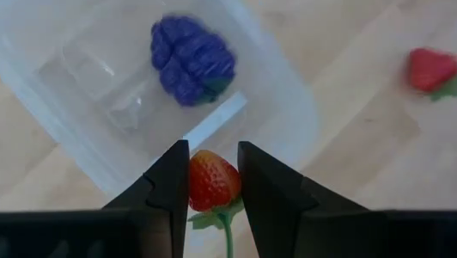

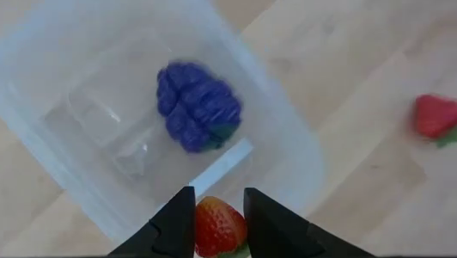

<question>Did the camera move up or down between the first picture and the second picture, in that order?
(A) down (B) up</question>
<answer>B</answer>
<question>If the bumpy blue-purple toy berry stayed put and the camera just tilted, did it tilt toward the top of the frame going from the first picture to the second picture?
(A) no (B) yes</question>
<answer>B</answer>
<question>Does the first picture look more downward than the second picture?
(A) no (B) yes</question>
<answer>B</answer>
